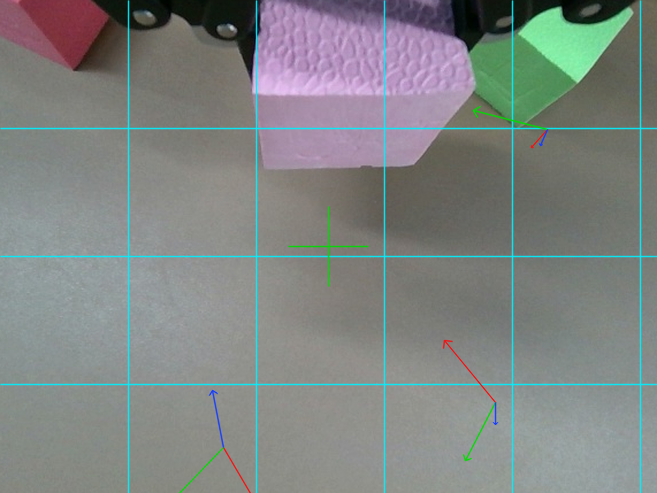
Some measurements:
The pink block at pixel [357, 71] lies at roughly 0.114 meters from the camera.
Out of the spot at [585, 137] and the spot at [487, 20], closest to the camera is the spot at [487, 20].
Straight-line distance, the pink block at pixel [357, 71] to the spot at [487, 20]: 0.034 meters.
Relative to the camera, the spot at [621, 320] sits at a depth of 0.281 meters.
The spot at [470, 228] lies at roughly 0.280 meters from the camera.
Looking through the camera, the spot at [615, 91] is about 0.306 meters away.
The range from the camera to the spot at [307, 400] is 0.253 meters.
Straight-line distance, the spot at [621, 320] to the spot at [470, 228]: 0.111 meters.
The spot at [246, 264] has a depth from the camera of 0.261 meters.
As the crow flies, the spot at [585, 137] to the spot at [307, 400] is 0.248 meters.
